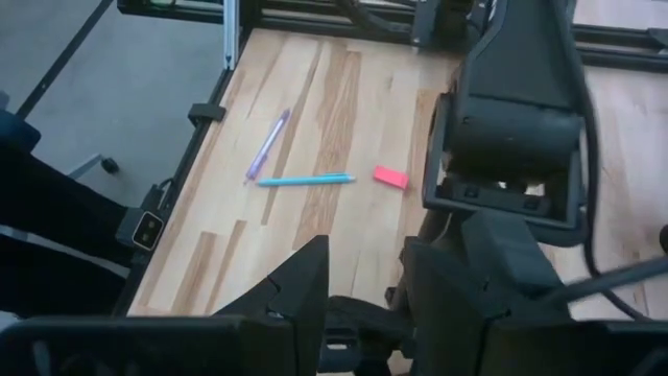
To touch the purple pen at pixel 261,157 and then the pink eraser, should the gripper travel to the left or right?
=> right
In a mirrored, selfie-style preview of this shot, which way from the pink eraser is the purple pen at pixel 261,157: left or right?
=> right
